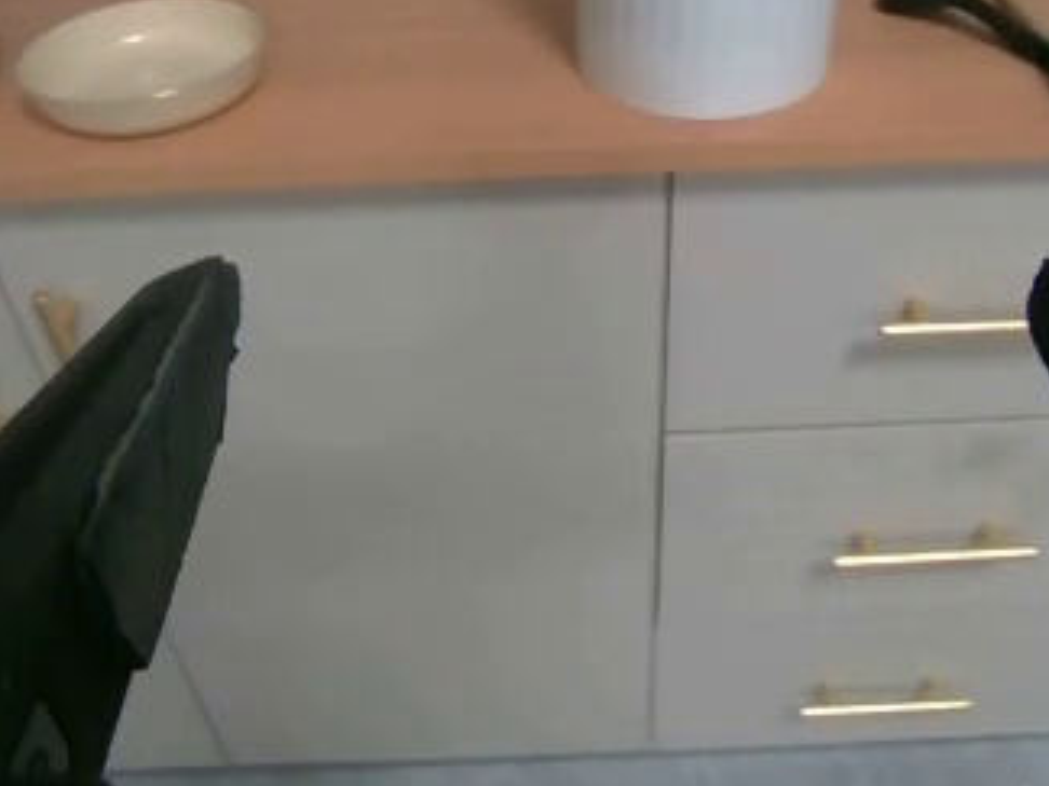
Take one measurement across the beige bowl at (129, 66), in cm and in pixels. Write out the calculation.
Physical span ≈ 13.7 cm
Edges: (21, 66), (260, 66)
Apparent span = 260 − 21 = 239 px
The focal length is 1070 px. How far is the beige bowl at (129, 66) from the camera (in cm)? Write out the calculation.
Distance from the camera = focal length × physical span ÷ apparent span = 1070 × 13.7 ÷ 239 = 61.3 cm
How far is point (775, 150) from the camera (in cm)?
54.3
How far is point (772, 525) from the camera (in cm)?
76.9
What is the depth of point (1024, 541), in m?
0.80
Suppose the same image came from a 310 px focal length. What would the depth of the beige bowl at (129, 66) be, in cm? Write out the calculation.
Distance from the camera = focal length × physical span ÷ apparent span = 310 × 13.7 ÷ 239 = 17.8 cm
